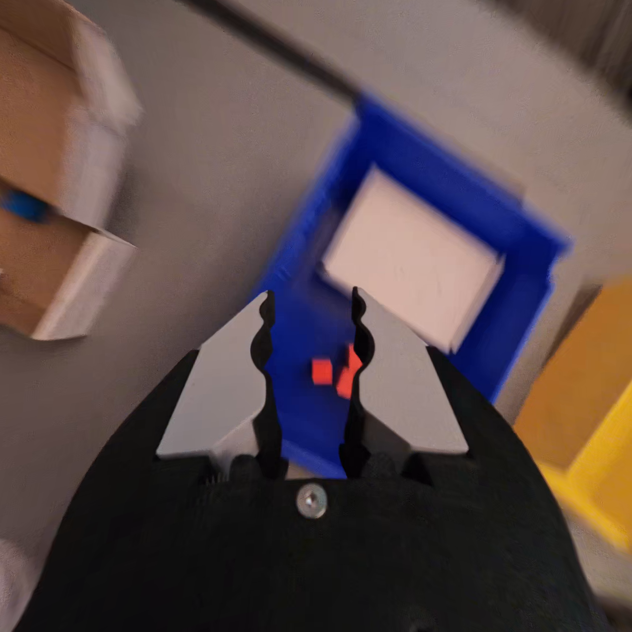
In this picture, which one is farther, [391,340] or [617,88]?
[617,88]

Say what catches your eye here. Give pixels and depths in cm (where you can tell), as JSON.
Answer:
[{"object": "closed white mailer box", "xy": [410, 256], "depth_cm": 25.7}, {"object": "blue bin", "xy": [513, 219], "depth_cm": 22.8}, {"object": "yellow bin", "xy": [581, 410], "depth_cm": 29.9}, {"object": "open mailer box", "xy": [58, 205]}]

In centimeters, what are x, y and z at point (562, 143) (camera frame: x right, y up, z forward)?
(30.7, 21.4, 33.0)

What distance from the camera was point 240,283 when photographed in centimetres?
29.5

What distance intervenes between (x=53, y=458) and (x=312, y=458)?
272mm

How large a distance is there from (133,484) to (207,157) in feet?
1.035

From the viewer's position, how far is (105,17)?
26.4 cm

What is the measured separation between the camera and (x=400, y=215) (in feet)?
0.833

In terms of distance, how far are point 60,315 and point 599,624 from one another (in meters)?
0.325

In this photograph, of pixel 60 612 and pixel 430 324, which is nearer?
pixel 60 612

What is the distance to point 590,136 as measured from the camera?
334mm

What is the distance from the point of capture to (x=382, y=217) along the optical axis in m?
0.252

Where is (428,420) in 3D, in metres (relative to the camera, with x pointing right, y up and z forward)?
(0.029, -0.027, 0.069)

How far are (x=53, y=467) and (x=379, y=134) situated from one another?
1.489 ft

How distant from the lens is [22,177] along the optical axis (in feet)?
0.702

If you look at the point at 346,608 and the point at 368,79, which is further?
the point at 368,79

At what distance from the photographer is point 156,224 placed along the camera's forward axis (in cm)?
28.1

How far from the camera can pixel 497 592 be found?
0.040 metres
